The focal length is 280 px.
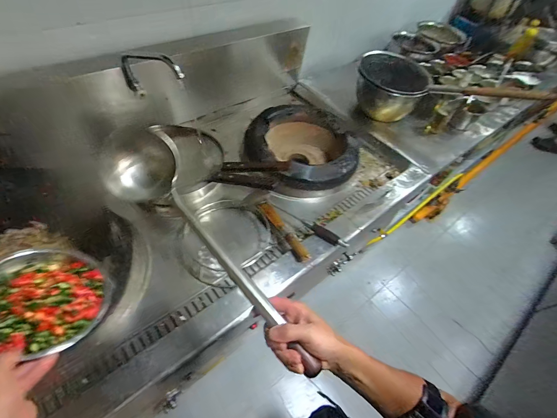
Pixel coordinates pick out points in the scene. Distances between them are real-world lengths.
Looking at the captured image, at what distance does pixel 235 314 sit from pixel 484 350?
3.988 ft

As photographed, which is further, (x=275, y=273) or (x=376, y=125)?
(x=376, y=125)

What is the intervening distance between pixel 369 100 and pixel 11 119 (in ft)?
4.170

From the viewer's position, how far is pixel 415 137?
1.127 metres

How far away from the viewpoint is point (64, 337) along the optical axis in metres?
0.368

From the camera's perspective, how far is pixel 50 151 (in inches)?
39.53

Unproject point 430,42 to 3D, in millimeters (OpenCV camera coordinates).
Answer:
(672, -737, 1237)

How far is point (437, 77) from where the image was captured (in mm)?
1125

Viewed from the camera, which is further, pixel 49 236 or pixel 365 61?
pixel 365 61

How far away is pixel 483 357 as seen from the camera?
3.968 feet

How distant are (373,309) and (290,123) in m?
0.958

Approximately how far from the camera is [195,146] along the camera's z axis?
0.862m

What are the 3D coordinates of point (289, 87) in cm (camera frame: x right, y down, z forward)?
(5.0, -54.3, 125.1)

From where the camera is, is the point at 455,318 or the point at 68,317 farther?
the point at 455,318

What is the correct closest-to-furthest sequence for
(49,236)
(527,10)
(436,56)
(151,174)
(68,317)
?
(68,317), (151,174), (49,236), (527,10), (436,56)

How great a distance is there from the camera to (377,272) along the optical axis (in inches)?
55.85

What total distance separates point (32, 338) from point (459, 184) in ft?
5.590

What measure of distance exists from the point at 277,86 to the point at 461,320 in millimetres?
1370

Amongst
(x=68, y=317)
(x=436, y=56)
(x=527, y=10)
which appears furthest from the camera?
(x=436, y=56)

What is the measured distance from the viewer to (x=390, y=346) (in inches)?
51.87

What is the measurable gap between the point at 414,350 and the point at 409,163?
880 mm

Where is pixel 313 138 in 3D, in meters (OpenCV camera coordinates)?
(0.135, -0.272, 1.073)

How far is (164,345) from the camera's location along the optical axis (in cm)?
62.8
